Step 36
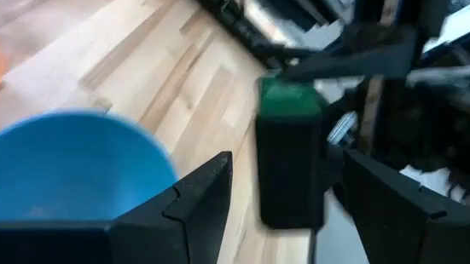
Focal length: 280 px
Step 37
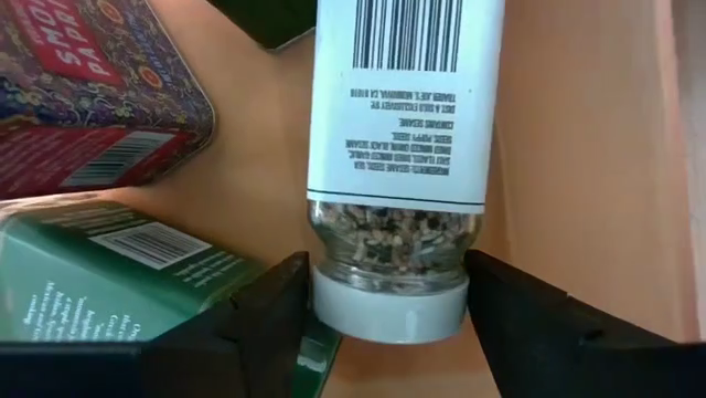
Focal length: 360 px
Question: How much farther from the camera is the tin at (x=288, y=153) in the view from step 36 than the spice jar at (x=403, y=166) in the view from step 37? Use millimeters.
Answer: 30 millimetres

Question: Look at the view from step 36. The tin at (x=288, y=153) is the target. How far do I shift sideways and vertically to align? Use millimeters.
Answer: 0 millimetres to the left, 2 millimetres up

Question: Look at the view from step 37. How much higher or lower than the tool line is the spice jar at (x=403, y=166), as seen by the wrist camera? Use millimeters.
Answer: 35 millimetres up

